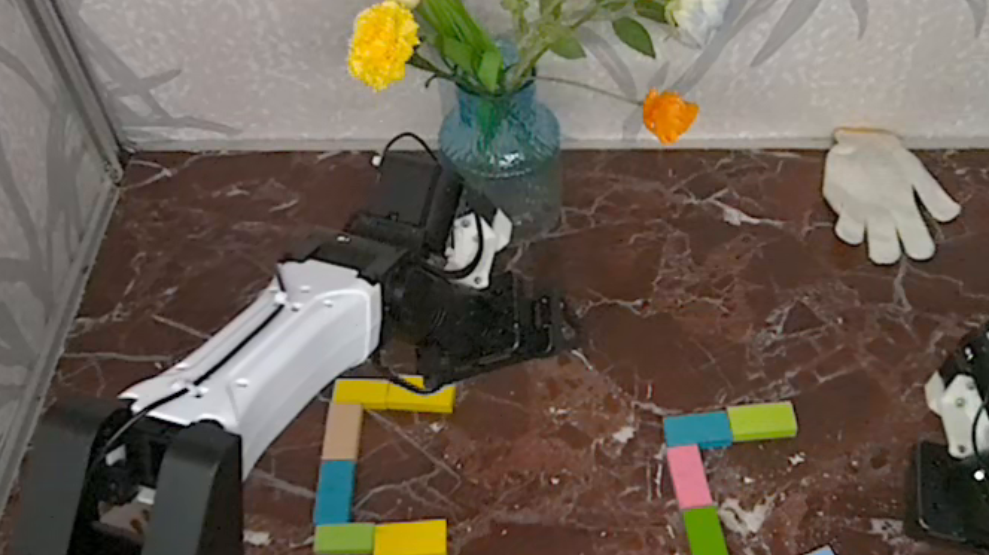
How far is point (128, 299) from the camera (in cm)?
110.8
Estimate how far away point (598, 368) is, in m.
1.053
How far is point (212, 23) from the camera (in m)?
1.140
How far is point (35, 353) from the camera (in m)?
1.118
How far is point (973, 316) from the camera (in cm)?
109.3
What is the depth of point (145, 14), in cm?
113.3
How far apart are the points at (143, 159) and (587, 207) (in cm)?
50.8
